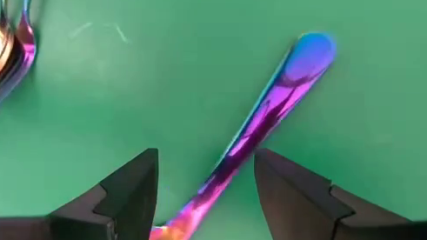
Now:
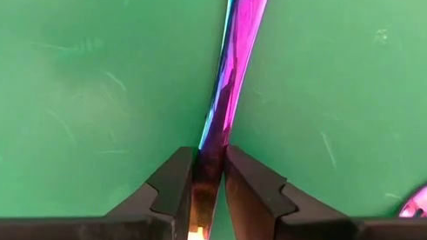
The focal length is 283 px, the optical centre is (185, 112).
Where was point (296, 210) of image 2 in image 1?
on the gripper
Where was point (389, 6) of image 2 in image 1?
[360, 128]
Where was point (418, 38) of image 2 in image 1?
[392, 151]
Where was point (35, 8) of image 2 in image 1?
[108, 156]
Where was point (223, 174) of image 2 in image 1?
on the gripper
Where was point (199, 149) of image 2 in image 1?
moved
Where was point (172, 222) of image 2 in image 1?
on the gripper
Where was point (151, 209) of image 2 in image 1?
on the gripper
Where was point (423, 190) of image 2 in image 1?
out of view
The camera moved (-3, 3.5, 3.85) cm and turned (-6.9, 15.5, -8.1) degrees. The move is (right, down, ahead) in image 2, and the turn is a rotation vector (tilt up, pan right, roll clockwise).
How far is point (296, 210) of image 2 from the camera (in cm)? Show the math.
Match in image 1: it moves with the camera, so can't triangulate
Depth ≈ 6.1 cm
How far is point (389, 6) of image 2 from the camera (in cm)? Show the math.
Match in image 1: (360, 128)
Lens distortion: small
Without the rotation = (360, 128) rotated by (6.9, -15.5, 8.1) degrees = (266, 111)
Disparity in x = 266 − 389 = -123 px
Pixels from centre = 266 − 185 = 81 px
Depth = (focal length × move right − pixels from centre × move ahead) / disparity = (283 × (-3) − 81 × 3.85) / (-123) = (-849 − 311.85) / (-123) = -1160.85 / (-123) = 9.4 cm
